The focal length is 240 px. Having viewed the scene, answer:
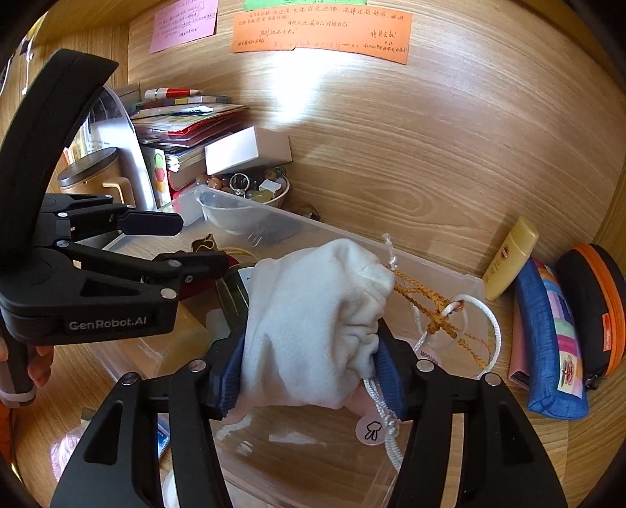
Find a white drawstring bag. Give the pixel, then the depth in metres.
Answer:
(313, 324), 0.085 metres

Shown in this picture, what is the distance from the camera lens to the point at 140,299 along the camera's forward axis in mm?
74

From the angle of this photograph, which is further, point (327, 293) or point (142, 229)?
point (142, 229)

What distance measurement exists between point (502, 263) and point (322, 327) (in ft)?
0.784

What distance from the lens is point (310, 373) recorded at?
0.273ft

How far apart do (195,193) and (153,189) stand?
0.063m

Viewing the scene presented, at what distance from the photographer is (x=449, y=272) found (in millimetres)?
146

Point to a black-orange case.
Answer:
(591,309)

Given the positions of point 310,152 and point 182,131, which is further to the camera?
point 310,152

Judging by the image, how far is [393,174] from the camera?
0.242 meters

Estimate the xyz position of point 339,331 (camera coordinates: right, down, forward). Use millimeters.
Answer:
(12, 27, 88)

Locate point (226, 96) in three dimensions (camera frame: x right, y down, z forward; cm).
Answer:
(-10.8, -21.4, 25.0)

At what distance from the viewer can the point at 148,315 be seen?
0.253ft

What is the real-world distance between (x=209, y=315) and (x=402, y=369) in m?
0.147

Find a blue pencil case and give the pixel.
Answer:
(552,340)

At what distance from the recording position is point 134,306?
7.2cm

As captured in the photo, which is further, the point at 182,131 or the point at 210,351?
the point at 182,131

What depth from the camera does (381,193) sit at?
0.261 m

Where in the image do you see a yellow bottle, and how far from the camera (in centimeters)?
[509,258], 19.2 centimeters

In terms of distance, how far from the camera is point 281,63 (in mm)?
205

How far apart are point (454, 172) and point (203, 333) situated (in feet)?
0.889
